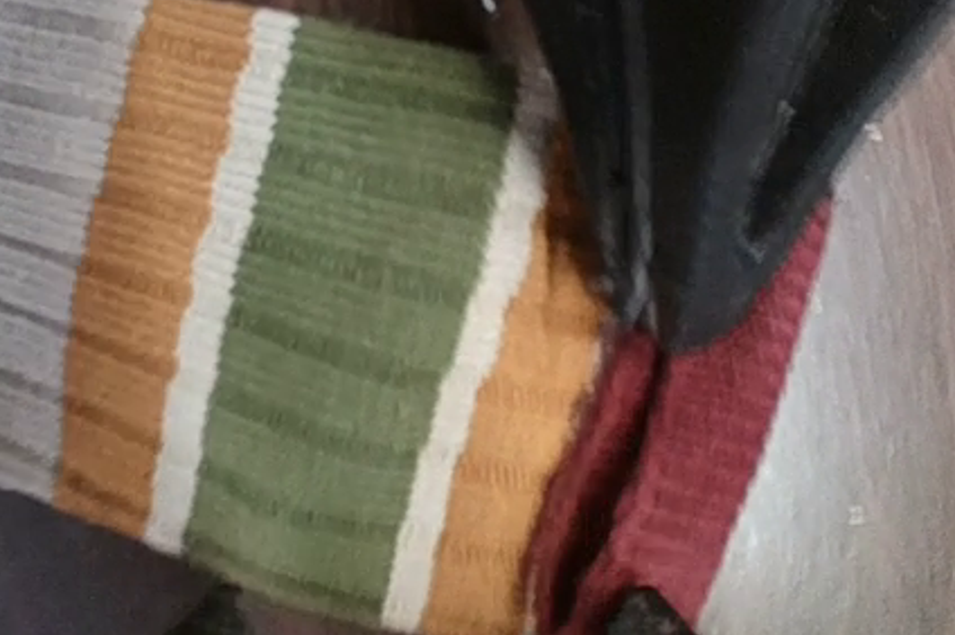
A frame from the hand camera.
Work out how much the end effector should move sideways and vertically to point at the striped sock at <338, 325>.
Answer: 1.3 cm left, then 3.3 cm up
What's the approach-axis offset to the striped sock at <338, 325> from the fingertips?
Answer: About 2.6 cm
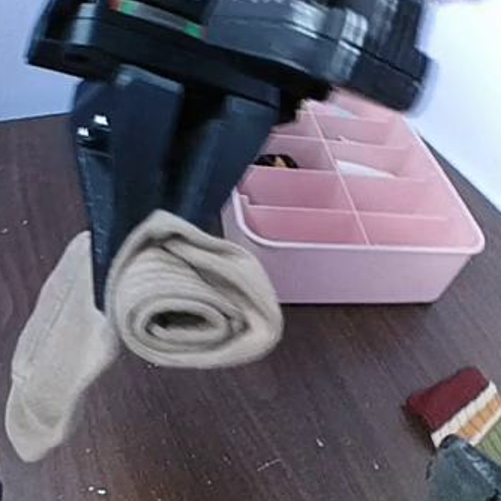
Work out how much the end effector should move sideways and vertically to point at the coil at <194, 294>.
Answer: 0.4 cm left, then 1.3 cm up
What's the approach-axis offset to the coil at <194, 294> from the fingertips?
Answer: About 4.7 cm
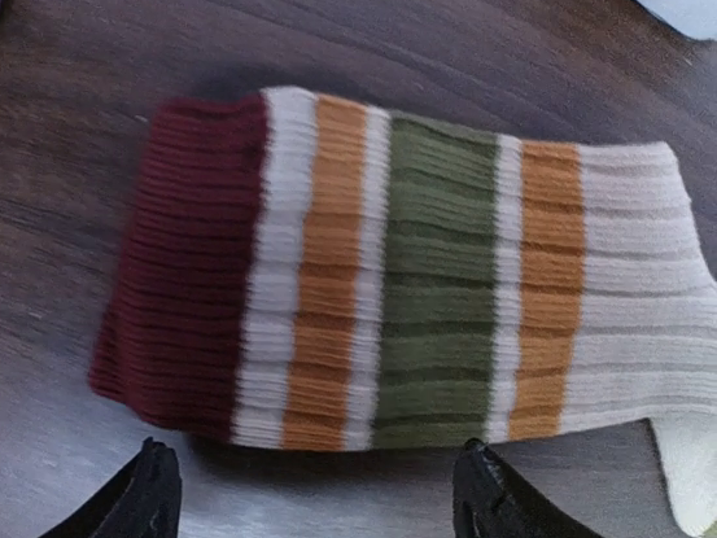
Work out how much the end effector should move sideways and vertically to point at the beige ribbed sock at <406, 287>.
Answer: 2.1 cm right, then 3.5 cm up
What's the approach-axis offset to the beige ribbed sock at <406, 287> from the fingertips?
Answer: About 2.5 cm
